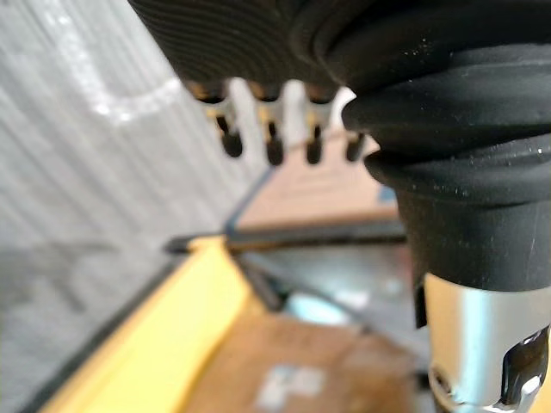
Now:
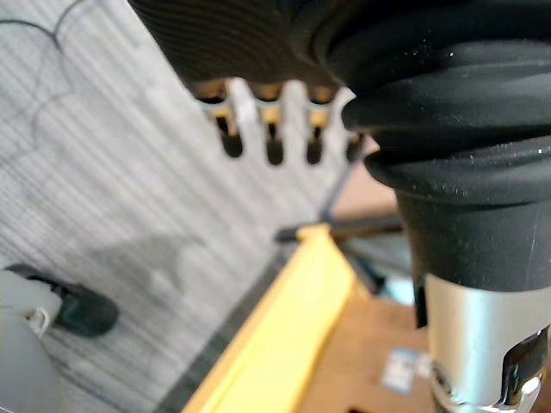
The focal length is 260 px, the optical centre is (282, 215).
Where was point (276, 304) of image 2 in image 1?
[143, 324]
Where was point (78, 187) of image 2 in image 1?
out of view
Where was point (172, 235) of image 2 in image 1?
[16, 239]
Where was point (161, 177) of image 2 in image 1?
[8, 164]
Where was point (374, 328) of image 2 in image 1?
[258, 344]
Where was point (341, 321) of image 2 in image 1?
[226, 339]
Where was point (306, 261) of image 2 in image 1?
[190, 273]
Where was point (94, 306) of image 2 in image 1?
out of view
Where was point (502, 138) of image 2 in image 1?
on the gripper
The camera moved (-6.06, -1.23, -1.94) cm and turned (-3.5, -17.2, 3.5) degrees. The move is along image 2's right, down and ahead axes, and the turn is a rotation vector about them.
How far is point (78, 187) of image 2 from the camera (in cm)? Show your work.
Match in image 1: out of view, so can't triangulate
Depth ≈ 51.4 cm
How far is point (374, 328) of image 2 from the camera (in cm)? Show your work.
Match in image 1: (258, 344)
Lens distortion: small
Without the rotation = (258, 344) rotated by (3.5, 17.2, -3.5) degrees = (344, 326)
Disparity in x = 344 - 374 = -30 px
Pixels from centre = 344 - 282 = 62 px
Depth = (focal length × move right - pixels from centre × move ahead) / disparity = (260 × (-6.06) - 62 × (-1.94)) / (-30) = (-1575.6 - (-120.28)) / (-30) = -1455.32 / (-30) = 48.5 cm
